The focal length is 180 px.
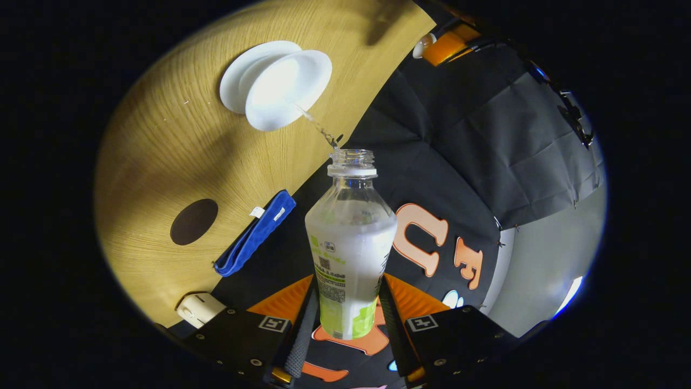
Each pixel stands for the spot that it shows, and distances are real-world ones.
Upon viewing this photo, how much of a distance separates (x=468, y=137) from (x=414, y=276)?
2.430ft

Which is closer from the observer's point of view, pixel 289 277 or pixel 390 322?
pixel 390 322

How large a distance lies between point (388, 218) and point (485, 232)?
1016 mm

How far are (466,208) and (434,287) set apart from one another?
45.1 cm

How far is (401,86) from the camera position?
624 mm

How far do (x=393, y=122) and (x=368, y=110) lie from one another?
124 millimetres

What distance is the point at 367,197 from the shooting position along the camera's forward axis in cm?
9.4

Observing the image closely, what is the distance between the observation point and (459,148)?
64.9 centimetres

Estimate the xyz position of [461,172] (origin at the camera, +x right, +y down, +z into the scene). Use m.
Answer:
(0.564, -0.149, 0.698)

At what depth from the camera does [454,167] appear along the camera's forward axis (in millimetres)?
700

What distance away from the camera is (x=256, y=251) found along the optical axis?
42.0 cm

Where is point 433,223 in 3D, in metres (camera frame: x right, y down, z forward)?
(0.345, 0.110, 0.613)

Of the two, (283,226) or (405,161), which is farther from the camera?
(405,161)

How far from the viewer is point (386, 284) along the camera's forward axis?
111mm

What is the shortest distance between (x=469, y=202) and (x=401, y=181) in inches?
16.40

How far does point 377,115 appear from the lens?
2.161 feet

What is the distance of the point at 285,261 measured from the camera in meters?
0.426

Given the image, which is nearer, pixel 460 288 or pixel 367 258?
pixel 367 258

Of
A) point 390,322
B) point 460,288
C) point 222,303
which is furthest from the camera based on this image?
point 460,288

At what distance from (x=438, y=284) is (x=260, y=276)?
2.023 ft

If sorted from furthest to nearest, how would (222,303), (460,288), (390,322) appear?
(460,288) → (222,303) → (390,322)

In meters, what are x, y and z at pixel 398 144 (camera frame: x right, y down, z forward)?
(0.215, -0.259, 0.660)

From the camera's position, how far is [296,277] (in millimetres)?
411
